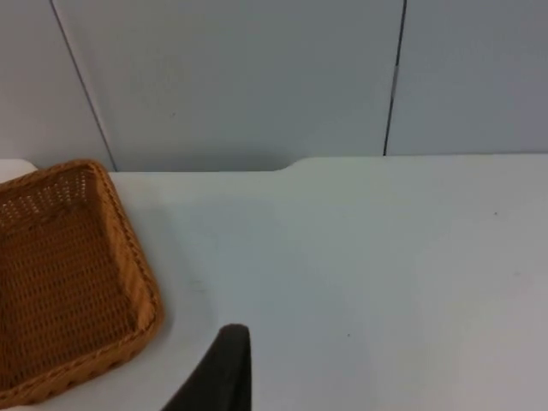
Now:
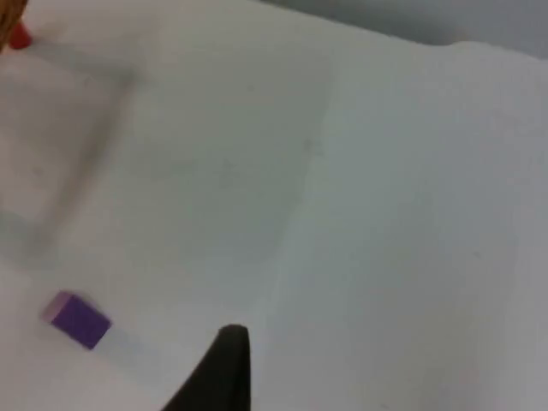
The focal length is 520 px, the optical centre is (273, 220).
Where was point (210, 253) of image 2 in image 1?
out of view
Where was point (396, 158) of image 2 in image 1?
[268, 274]
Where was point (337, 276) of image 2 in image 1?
hidden
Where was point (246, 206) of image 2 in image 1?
[147, 360]
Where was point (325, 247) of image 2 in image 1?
hidden
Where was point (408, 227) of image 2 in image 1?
[293, 331]
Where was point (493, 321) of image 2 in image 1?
[385, 390]
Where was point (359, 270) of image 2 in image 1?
[262, 384]
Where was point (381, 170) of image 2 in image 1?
[258, 288]
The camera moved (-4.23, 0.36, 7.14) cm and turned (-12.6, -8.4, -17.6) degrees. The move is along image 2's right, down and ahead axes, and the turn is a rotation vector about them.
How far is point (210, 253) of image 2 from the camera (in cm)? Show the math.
Same point in image 1: out of view, so can't triangulate
Depth ≈ 48.2 cm
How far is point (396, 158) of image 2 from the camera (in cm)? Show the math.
Same point in image 1: (268, 274)
Lens distortion: small
With the camera's turn undone = (268, 274) rotated by (12.6, 8.4, 17.6) degrees = (345, 168)
Disparity in x = 345 - 396 = -51 px
Pixels from centre = 345 - 273 = 72 px
Depth = (focal length × move right - pixels from centre × move ahead) / disparity = (520 × (-4.23) - 72 × 7.14) / (-51) = (-2199.6 - 514.08) / (-51) = -2713.68 / (-51) = 53.2 cm
